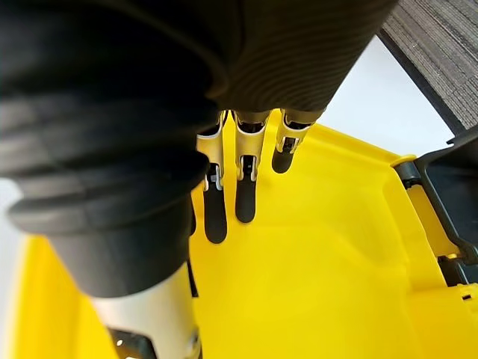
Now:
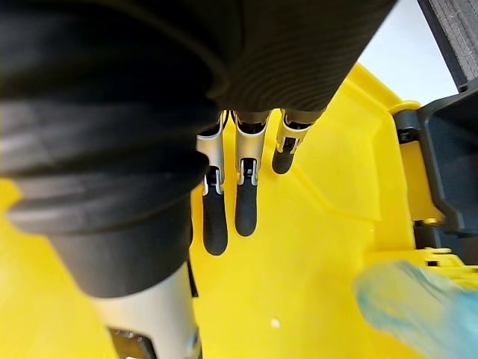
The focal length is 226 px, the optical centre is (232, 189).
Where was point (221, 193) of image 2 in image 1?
moved
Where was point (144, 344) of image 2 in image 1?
on the gripper
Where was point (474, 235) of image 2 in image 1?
out of view
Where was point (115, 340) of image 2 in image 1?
on the gripper
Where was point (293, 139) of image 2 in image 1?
on the gripper
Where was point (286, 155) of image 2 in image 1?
on the gripper
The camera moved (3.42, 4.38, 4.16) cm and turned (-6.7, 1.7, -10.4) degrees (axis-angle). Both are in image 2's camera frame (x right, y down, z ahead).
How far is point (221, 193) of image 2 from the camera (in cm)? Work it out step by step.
Match in image 1: it moved, so can't triangulate
Depth by eye ≈ 14.1 cm
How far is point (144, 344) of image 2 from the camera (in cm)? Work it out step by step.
Match in image 1: it moves with the camera, so can't triangulate
Depth by eye ≈ 6.5 cm
